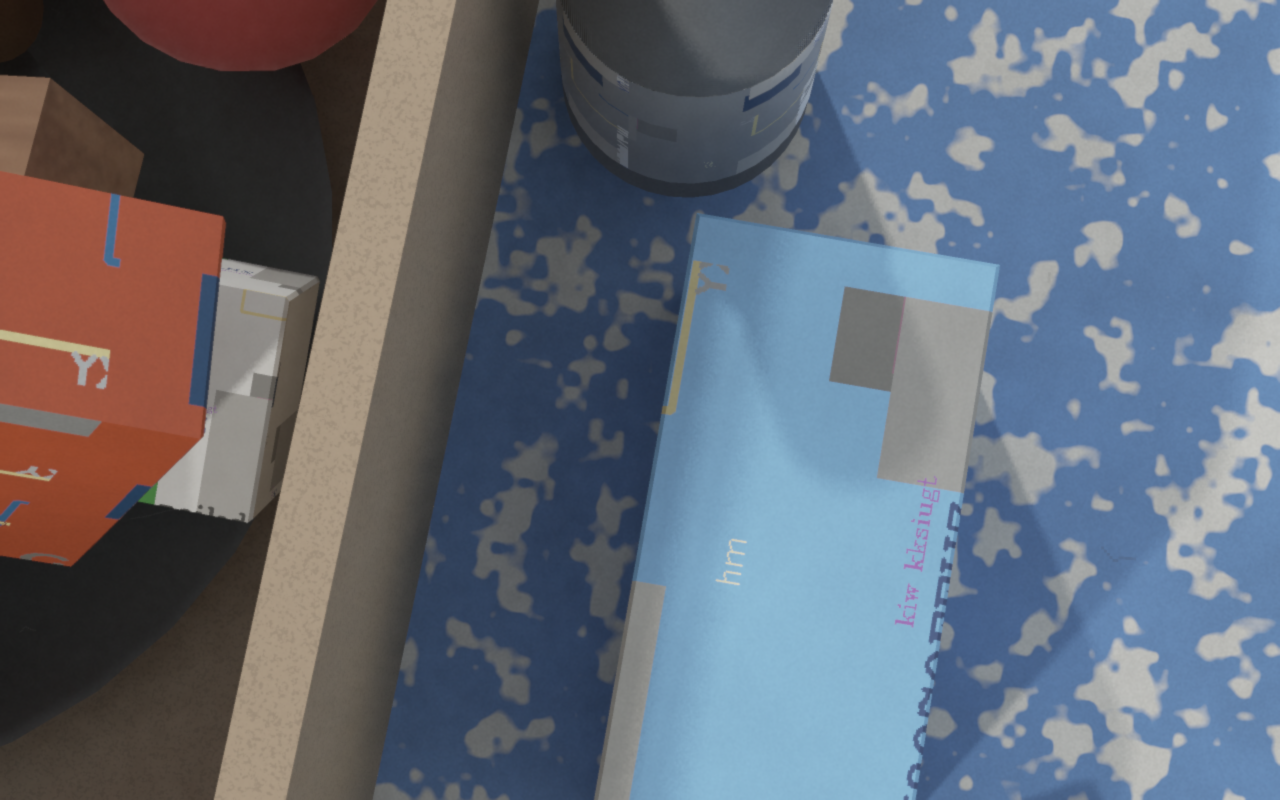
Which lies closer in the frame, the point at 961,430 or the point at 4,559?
the point at 961,430

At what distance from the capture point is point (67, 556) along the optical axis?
578 mm

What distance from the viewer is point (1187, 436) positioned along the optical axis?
0.683 meters

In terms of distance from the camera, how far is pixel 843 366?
60.3 centimetres

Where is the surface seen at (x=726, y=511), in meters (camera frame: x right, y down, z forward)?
(0.017, 0.022, 0.599)

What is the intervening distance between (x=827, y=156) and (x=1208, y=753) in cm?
16.1

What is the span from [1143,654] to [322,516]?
240 mm

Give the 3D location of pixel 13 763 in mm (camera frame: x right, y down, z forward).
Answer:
(-140, 81, 666)

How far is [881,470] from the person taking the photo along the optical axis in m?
0.600

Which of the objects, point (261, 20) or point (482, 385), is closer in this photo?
point (261, 20)

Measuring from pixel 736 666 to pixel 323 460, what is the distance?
0.393 feet

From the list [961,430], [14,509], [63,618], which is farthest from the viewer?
[63,618]

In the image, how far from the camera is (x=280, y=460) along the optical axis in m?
0.638

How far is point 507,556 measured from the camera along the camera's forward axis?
2.222ft

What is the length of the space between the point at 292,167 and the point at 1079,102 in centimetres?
18.3

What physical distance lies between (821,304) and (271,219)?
5.33 inches

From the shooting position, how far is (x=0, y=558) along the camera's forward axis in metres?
0.665

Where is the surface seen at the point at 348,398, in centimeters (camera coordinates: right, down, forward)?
(-5.0, 0.0, 51.1)

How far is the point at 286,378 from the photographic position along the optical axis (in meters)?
0.624

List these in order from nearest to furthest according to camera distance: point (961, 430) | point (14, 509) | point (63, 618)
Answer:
point (14, 509)
point (961, 430)
point (63, 618)

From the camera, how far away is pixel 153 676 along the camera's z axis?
669mm

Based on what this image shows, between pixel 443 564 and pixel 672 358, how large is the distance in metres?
0.100

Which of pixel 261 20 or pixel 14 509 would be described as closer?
pixel 14 509
